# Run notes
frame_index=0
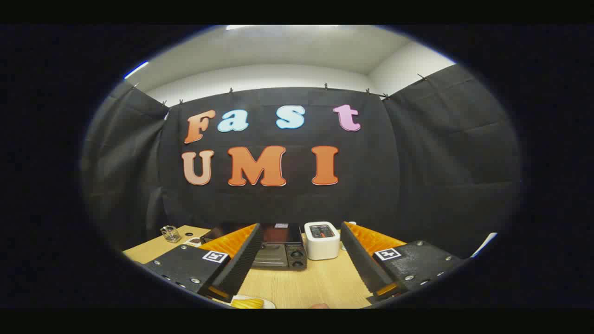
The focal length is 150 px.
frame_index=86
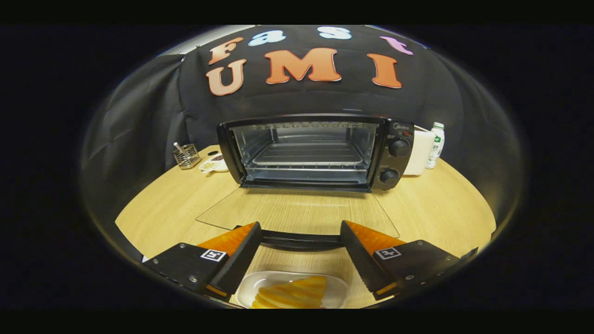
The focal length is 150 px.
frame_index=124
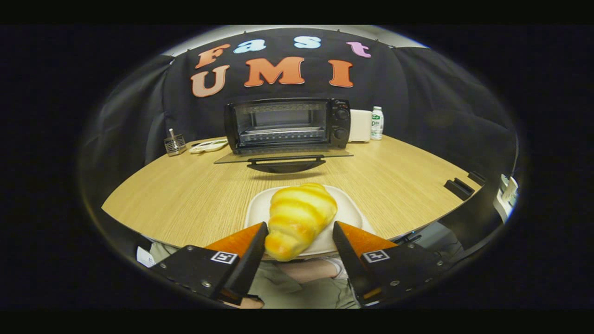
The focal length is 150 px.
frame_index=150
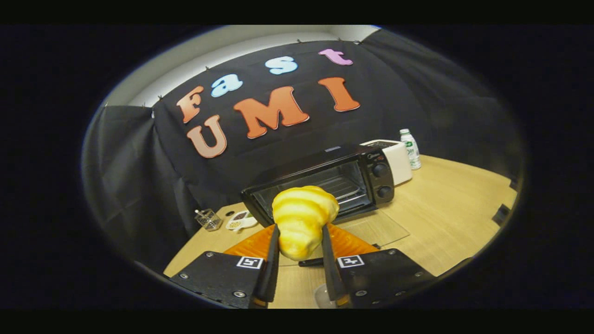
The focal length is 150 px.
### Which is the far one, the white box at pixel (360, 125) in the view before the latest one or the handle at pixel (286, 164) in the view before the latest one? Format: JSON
{"answer": "white box"}

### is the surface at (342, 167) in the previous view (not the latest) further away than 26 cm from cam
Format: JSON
{"answer": true}

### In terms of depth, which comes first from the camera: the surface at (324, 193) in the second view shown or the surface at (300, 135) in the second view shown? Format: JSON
{"answer": "surface at (324, 193) in the second view shown"}

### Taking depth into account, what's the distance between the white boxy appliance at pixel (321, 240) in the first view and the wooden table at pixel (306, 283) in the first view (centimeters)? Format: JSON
{"answer_cm": 20.0}

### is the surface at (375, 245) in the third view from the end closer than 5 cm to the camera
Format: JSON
{"answer": false}

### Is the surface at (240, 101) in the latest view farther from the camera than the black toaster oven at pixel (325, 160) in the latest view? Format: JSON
{"answer": true}

